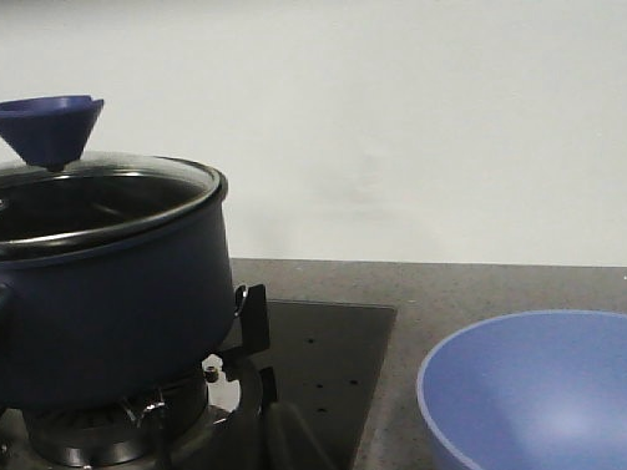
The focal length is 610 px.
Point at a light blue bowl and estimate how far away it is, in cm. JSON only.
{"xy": [541, 402], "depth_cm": 33.1}
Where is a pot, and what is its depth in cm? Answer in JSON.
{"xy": [76, 273], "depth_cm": 26.7}
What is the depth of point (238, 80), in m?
0.565
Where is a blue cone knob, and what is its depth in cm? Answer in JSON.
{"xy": [47, 130], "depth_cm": 30.2}
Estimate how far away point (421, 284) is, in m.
0.538
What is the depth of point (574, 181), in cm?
52.4
